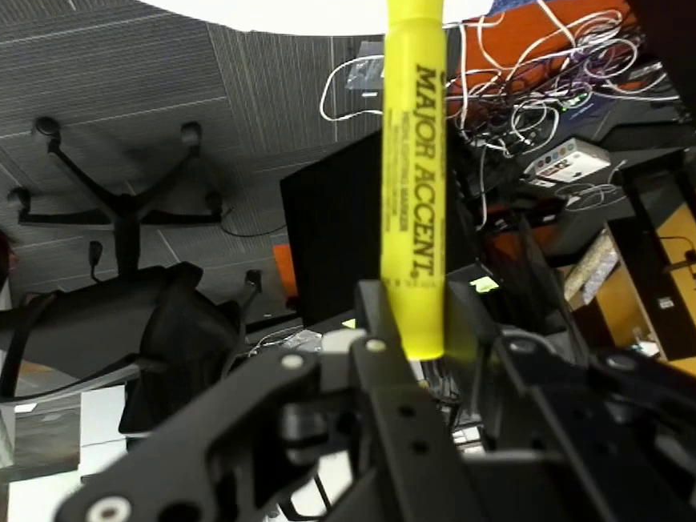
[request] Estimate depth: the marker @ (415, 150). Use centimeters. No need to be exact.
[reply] 17 cm
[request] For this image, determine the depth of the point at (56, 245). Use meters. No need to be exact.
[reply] 2.00 m
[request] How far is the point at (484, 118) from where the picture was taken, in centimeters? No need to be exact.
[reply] 183 cm
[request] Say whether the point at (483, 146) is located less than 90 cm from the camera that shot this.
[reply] No
